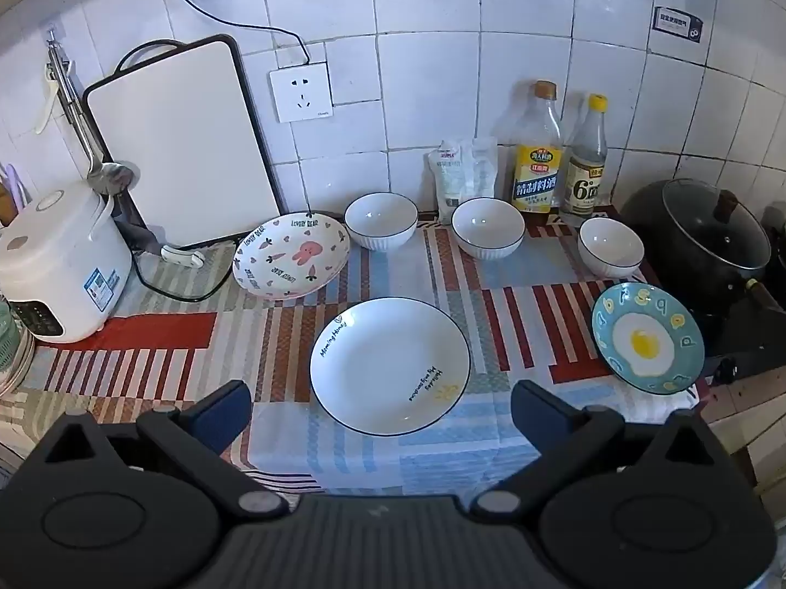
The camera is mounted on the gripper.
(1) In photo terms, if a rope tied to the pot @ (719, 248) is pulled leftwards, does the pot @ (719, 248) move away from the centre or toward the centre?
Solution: Toward the centre
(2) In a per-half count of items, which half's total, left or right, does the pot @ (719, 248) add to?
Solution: Right
